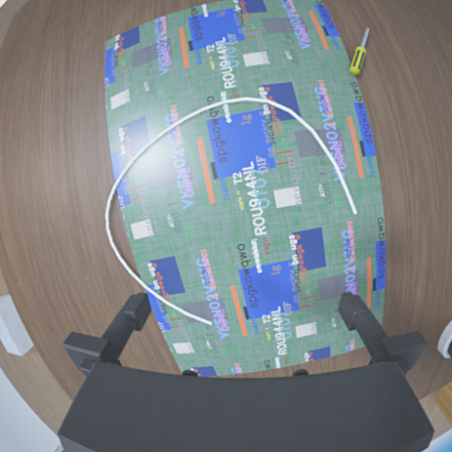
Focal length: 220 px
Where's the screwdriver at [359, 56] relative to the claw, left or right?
right
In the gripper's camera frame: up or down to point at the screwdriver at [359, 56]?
up
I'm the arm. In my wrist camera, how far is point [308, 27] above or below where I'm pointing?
up 25.5 centimetres
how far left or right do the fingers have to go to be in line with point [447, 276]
right 31.2 centimetres
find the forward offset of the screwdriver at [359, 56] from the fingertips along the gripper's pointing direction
13.6 centimetres
